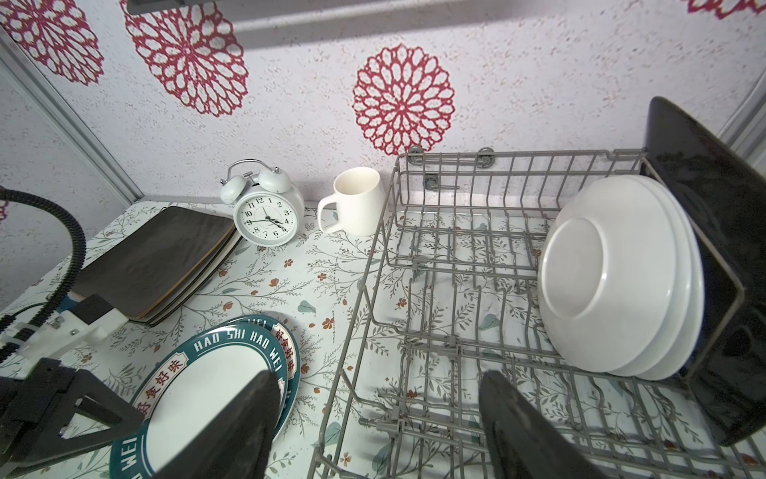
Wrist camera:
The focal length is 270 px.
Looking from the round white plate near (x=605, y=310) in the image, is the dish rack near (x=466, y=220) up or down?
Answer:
Up.
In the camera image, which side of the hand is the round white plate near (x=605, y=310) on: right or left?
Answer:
Right.
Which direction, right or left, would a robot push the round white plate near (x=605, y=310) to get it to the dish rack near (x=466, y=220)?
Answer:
Left.
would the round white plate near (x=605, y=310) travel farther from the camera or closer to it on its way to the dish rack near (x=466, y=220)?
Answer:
Farther.
